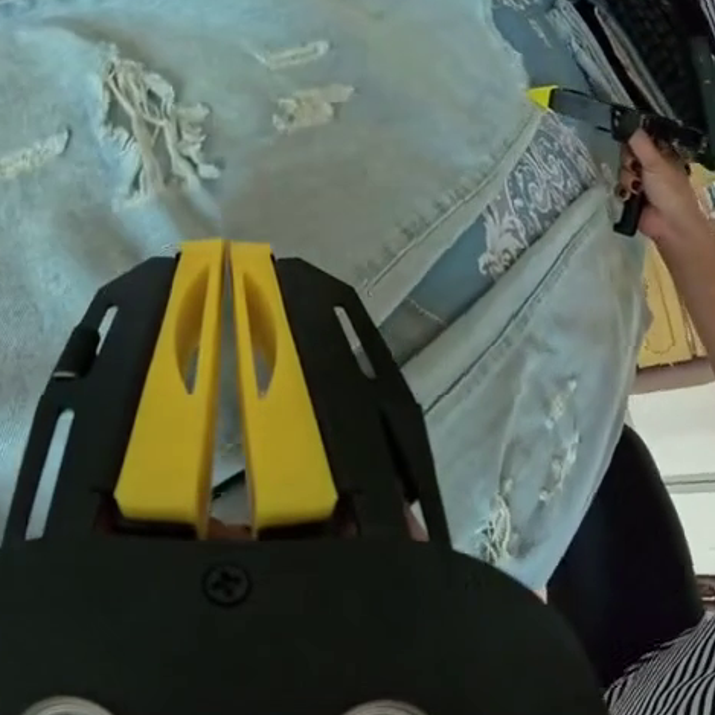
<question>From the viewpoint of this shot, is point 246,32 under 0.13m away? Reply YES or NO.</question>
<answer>NO</answer>
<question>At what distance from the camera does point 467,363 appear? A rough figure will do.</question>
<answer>Around 31cm</answer>
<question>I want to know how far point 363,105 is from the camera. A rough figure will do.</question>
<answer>Around 27cm</answer>
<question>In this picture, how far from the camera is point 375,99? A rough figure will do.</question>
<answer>Around 28cm</answer>
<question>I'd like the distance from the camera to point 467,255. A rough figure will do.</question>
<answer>Around 33cm</answer>
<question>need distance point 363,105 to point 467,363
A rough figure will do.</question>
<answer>Around 19cm</answer>
